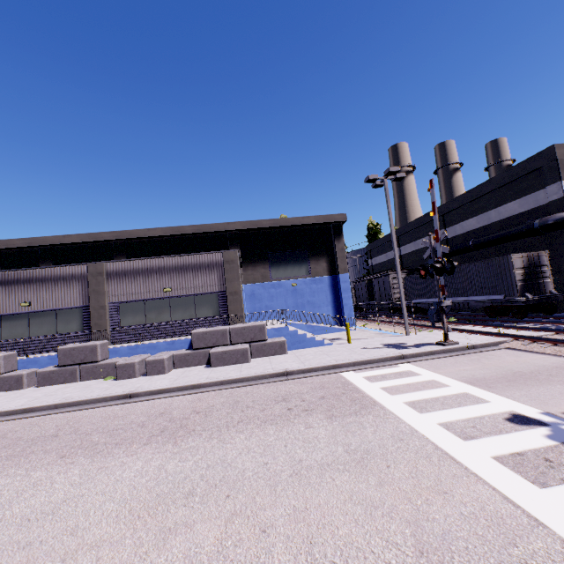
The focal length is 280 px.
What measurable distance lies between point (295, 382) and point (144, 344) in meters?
9.41

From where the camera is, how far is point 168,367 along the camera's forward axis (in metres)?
13.8

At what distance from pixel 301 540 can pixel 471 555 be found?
1882 millimetres

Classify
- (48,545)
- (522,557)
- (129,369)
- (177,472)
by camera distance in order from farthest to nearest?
1. (129,369)
2. (177,472)
3. (48,545)
4. (522,557)

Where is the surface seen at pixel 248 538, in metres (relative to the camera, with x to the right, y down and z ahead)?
(-0.44, 3.31, 3.63)

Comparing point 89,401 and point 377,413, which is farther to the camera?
point 89,401

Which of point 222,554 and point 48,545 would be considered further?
point 48,545

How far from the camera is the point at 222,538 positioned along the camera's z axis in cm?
370

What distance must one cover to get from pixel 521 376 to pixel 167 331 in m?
16.7

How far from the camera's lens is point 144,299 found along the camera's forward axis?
17.3 metres

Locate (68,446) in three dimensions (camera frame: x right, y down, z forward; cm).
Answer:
(-540, 415, 713)

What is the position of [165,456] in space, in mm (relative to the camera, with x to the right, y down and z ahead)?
(-2510, 3742, 6062)

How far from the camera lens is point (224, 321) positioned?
17672mm

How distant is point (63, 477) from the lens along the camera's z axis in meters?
5.67

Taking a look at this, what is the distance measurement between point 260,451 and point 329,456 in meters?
1.43

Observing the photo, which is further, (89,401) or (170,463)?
(89,401)

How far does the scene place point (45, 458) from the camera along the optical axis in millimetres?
6582

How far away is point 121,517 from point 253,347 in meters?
10.8

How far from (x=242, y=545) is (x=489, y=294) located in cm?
2106

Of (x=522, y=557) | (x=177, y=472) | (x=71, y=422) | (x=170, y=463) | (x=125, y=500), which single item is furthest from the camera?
(x=71, y=422)

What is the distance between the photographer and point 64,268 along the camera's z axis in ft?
55.7

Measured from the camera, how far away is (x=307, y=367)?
38.0 feet

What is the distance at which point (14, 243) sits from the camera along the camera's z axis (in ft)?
77.3
